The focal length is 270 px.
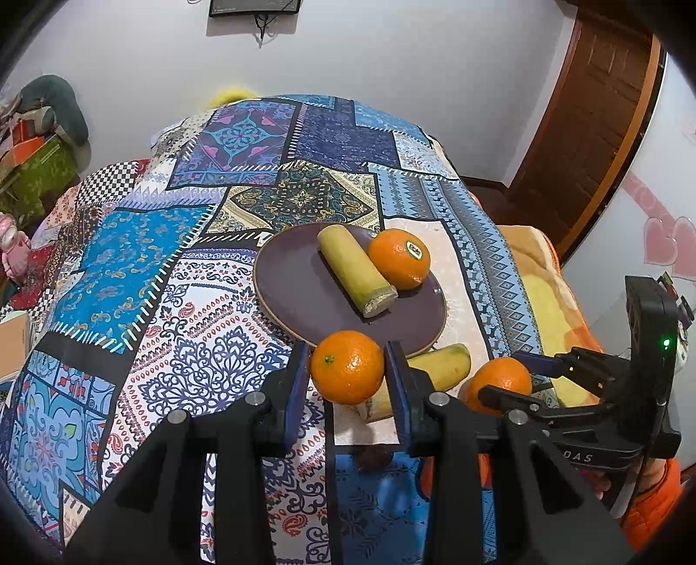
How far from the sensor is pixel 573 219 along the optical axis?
52.79 inches

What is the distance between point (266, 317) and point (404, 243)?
146mm

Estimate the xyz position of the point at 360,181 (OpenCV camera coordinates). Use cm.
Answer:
(1.8, -16.1, 41.3)

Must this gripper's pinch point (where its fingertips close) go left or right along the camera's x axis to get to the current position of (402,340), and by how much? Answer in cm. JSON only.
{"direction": "right", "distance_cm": 4.6}

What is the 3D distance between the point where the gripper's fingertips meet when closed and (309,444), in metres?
0.081

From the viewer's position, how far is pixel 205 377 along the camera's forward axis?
0.573 ft

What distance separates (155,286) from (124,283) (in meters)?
0.046

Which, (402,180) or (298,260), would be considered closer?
(298,260)

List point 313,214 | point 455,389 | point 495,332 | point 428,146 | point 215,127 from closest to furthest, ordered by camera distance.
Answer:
point 455,389
point 495,332
point 313,214
point 215,127
point 428,146

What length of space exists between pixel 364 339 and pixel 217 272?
0.613 feet

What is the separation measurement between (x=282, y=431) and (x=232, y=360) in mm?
147

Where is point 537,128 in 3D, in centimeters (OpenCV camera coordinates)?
(147.8, -119.3, 145.8)

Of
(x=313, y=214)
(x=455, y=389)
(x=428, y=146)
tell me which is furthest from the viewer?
(x=428, y=146)

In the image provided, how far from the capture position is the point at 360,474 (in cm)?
14.4

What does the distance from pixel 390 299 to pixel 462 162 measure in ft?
6.251

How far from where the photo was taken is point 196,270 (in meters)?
0.238

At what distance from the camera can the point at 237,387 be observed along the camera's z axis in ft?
0.568

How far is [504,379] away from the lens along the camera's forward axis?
16.9 cm

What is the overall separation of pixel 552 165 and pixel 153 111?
2535 millimetres

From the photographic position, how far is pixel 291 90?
104.4cm

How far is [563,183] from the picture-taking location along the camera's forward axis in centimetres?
136.9

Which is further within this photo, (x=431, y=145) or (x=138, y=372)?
(x=431, y=145)

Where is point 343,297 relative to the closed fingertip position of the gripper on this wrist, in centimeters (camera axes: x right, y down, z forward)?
(-0.5, -1.8, 12.3)

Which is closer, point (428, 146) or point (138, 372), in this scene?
point (138, 372)

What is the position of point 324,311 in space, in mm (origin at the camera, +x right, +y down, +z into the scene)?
(-22, 27, 237)

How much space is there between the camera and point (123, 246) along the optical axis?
0.839ft

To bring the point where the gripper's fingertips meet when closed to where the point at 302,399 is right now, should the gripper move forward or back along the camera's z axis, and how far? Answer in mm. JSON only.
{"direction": "back", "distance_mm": 41}
